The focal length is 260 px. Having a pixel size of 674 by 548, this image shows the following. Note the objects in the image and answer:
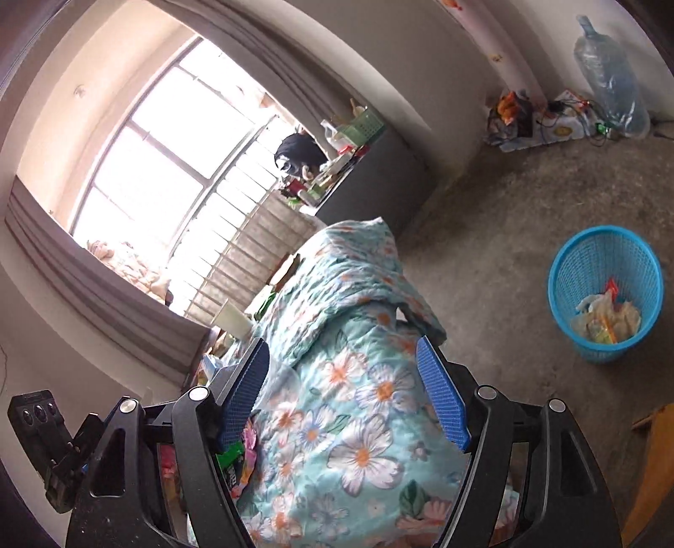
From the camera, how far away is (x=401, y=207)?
1244 millimetres

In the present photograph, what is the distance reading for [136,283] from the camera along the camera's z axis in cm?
162.0

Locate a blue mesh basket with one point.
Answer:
(598,352)

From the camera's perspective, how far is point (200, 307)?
246.7 cm

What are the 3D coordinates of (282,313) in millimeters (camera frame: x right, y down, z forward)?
(-116, 67, 468)

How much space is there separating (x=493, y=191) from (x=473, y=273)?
41.6 cm

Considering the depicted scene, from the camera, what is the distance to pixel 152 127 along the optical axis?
5.794 ft

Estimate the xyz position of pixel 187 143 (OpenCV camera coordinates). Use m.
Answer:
(-1.567, -1.342, 1.984)

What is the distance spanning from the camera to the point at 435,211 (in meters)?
1.162

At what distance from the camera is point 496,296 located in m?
0.682

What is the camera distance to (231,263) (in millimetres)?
2438

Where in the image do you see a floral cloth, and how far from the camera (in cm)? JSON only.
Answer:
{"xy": [358, 392], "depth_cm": 23.2}

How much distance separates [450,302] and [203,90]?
285.1cm

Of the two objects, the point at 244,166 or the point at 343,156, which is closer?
the point at 343,156

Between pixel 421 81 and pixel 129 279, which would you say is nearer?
pixel 421 81

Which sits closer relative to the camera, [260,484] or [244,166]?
[260,484]

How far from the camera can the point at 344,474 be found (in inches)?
6.83

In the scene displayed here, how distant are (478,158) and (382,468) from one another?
1391 millimetres

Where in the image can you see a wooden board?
(653, 464)

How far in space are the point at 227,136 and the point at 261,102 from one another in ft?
1.826
